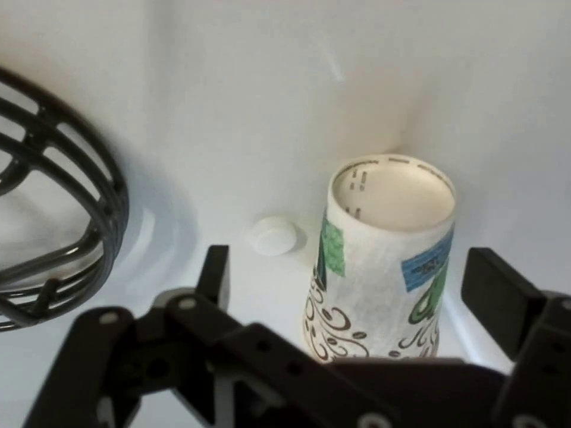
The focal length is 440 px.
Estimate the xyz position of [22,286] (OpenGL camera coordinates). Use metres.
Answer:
(-0.158, -0.043, -0.254)

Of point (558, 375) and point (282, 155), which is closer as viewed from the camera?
point (558, 375)

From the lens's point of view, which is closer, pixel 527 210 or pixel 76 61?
pixel 76 61

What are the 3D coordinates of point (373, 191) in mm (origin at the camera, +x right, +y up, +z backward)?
(42, 11, -214)

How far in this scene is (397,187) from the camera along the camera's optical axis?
0.22 m

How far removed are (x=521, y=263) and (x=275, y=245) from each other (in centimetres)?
21.0

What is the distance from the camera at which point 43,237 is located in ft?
0.75

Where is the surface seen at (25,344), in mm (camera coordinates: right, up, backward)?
(-192, -96, -312)

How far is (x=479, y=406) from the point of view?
8.5 centimetres

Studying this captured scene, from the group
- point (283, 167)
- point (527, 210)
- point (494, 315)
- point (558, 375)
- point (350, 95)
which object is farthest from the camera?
point (527, 210)

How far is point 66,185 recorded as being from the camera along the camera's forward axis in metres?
0.17

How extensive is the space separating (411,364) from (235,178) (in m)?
0.15

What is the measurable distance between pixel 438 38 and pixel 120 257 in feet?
0.66

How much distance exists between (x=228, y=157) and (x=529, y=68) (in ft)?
0.48

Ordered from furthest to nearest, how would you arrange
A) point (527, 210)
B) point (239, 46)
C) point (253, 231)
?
point (527, 210) → point (253, 231) → point (239, 46)

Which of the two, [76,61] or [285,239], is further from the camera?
[285,239]

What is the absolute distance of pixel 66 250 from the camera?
7.28 inches

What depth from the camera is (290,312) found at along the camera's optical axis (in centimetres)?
34.5

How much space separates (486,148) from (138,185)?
18.5cm

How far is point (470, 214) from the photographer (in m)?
0.29

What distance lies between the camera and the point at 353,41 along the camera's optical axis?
0.18 metres

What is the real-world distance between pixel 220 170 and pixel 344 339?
11.2 centimetres

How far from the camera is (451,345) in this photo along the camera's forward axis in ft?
1.51
